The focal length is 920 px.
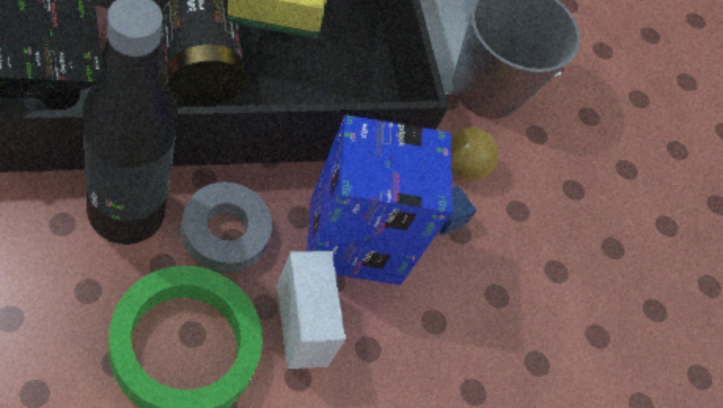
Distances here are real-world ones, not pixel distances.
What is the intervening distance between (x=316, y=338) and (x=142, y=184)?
0.509ft

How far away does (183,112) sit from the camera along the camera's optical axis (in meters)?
0.65

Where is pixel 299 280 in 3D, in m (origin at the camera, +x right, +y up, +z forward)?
(-0.043, -0.052, 0.633)

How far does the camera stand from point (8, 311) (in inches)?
24.81

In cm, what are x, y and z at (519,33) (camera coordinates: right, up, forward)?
(13.5, 14.8, 80.9)

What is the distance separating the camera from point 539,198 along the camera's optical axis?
2.580 ft

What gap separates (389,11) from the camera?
81.1cm

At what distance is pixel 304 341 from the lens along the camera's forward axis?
61.3cm

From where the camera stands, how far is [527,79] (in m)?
0.74

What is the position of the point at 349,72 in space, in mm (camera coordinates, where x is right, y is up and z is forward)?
(-10, 114, 795)

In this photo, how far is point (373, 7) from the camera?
2.748 feet

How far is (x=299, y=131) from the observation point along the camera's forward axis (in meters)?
0.70

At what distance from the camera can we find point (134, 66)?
20.06 inches
